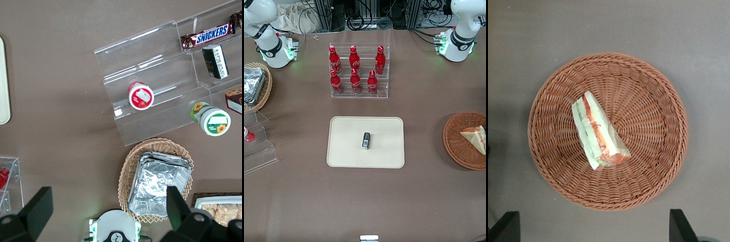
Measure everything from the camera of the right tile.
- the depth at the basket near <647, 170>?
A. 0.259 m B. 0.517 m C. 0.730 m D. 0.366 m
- B
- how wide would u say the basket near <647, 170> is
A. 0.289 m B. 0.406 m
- A
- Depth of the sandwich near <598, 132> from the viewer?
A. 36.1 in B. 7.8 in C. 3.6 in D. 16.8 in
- D
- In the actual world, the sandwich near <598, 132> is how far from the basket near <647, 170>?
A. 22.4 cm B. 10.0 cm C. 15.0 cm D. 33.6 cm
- C
